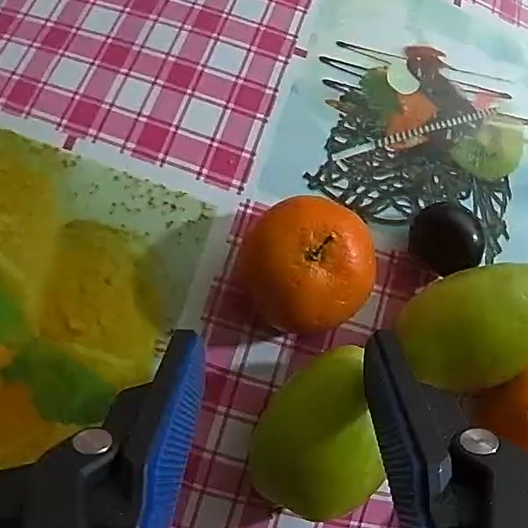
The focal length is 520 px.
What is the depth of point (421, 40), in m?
0.206
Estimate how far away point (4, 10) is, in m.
0.178
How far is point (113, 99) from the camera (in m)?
0.175
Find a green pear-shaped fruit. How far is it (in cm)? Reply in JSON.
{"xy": [313, 441], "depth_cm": 11.9}
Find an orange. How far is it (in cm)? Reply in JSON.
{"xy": [309, 259], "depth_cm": 13.8}
